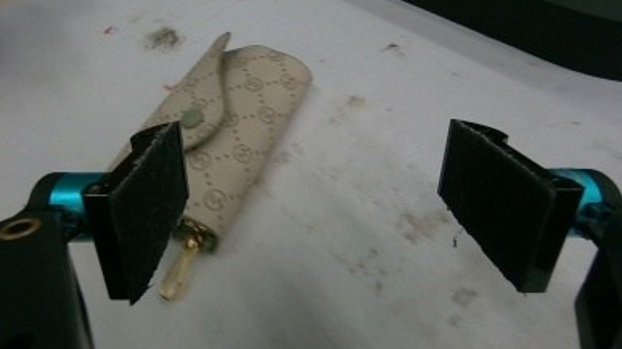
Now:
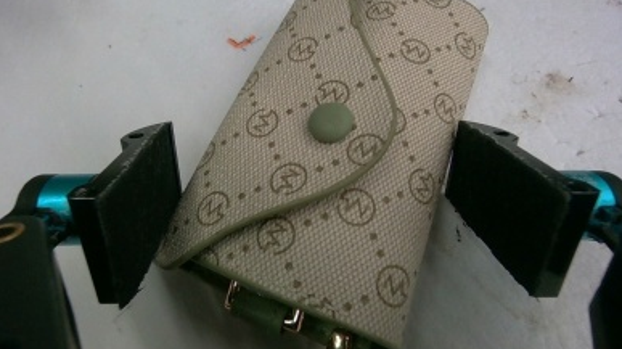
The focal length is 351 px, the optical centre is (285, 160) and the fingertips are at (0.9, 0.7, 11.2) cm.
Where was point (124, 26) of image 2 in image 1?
[100, 80]
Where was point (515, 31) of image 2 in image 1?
[338, 73]
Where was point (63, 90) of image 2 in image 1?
[57, 121]
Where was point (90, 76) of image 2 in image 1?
[76, 111]
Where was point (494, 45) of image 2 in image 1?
[324, 81]
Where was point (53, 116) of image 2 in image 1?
[50, 136]
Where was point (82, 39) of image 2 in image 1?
[73, 89]
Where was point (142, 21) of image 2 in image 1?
[112, 77]
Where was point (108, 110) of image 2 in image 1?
[85, 131]
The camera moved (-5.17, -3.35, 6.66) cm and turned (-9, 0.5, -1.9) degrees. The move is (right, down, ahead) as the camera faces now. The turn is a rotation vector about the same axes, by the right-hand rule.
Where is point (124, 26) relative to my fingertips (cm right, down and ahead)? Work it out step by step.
Match in image 1: (100, 80)
Lens distortion: small
Without the rotation = (100, 80) rotated by (9, -0.5, 1.9) degrees = (90, 12)
Shift in x = 90 - 124 = -34 px
Pixels from centre = 90 - 285 = -195 px
Depth = (focal length * move right - pixels from centre * move ahead) / shift = (351 * (-5.17) - (-195) * 6.66) / (-34) = (-1814.67 - (-1298.7)) / (-34) = -515.97 / (-34) = 15.2 cm
Right of the camera = (x - centre x) * depth / focal length = (124 - 285) * 15.2 / 351 = -7.0 cm
Down from the camera = (y - centre y) * depth / focal length = (26 - 160) * 15.2 / 351 = -5.8 cm
Offset = (right, down, depth) - fingertips = (-7.0, -5.8, 15.2) - (0.9, 0.7, 11.2) = (-7.9, -6.5, 4.0) cm
If I closed now, would that point be between the fingertips? no
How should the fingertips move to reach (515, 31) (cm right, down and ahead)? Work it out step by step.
Match in image 1: (338, 73)
Lens distortion: small
Without the rotation = (338, 73) rotated by (9, -0.5, 1.9) degrees = (342, 14)
Shift in x = 342 - 515 = -173 px
Pixels from centre = 342 - 285 = 57 px
Depth = (focal length * move right - pixels from centre * move ahead) / shift = (351 * (-5.17) - 57 * 6.66) / (-173) = (-1814.67 - 379.62) / (-173) = -2194.29 / (-173) = 12.7 cm
Right of the camera = (x - centre x) * depth / focal length = (515 - 285) * 12.7 / 351 = 8.3 cm
Down from the camera = (y - centre y) * depth / focal length = (31 - 160) * 12.7 / 351 = -4.7 cm
Offset = (right, down, depth) - fingertips = (8.3, -4.7, 12.7) - (0.9, 0.7, 11.2) = (7.4, -5.4, 1.5) cm
If I closed now, would that point be between the fingertips? no
